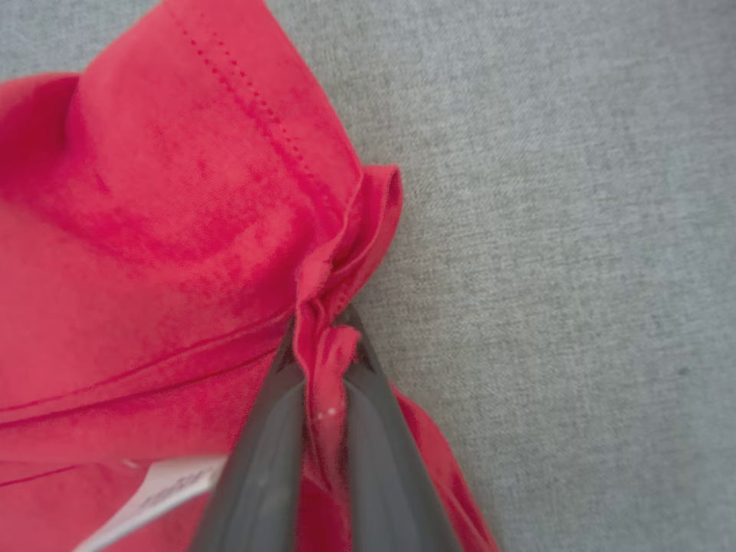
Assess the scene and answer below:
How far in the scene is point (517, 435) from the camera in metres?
0.094

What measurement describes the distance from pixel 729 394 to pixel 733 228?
4.1 cm

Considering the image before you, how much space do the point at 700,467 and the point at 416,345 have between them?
0.078 metres

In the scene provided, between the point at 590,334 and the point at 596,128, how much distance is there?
0.171 ft

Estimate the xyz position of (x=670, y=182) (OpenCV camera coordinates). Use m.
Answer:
(0.075, -0.023, 0.099)

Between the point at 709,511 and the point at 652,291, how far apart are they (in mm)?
59

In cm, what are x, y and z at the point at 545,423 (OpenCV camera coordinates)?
(4.4, 3.7, 9.4)

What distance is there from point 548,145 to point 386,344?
0.065 meters

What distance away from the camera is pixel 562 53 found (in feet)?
0.339

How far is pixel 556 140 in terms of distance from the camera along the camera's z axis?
0.329 ft

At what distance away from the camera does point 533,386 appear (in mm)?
95

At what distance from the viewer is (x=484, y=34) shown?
0.104 meters

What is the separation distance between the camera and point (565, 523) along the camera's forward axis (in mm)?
93

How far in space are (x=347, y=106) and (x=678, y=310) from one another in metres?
0.098

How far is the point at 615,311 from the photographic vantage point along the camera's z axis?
0.096 m

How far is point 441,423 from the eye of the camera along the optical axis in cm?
9.3

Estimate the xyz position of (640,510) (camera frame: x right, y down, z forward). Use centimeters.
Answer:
(6.9, 6.0, 9.3)

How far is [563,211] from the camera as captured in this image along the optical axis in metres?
0.098
